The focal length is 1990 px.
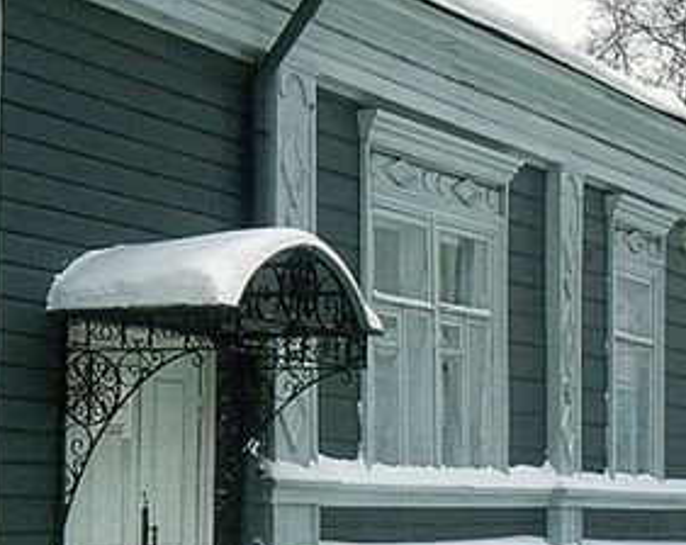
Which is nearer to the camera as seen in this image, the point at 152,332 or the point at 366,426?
the point at 152,332

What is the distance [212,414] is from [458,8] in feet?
10.5

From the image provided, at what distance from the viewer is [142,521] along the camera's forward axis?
32.2 feet

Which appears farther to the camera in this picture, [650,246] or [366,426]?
[650,246]

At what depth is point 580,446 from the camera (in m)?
14.3

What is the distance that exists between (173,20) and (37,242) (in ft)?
5.25

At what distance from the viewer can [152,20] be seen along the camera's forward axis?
9.95 metres

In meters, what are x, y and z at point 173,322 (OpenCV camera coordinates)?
(-0.81, 0.24, 9.56)

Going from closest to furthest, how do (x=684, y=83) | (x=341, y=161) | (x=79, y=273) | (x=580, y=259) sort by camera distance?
(x=79, y=273) < (x=341, y=161) < (x=580, y=259) < (x=684, y=83)

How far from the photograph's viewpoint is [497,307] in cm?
1326

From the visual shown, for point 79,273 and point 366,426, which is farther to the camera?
point 366,426

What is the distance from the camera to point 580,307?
1430cm

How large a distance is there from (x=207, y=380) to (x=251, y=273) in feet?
5.49

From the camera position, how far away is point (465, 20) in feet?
39.8

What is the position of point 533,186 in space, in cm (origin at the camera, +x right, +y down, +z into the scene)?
(133, -60, 1387)

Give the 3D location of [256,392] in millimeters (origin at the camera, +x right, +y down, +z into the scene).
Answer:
(-456, 635, 10503)

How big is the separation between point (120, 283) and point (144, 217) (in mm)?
981

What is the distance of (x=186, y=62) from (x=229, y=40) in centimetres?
38

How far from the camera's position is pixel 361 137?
1177 centimetres

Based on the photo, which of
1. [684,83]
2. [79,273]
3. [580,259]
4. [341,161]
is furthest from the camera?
[684,83]

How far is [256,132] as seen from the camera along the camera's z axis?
1075 centimetres

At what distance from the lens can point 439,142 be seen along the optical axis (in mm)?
12487

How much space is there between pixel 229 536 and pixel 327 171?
7.36 ft
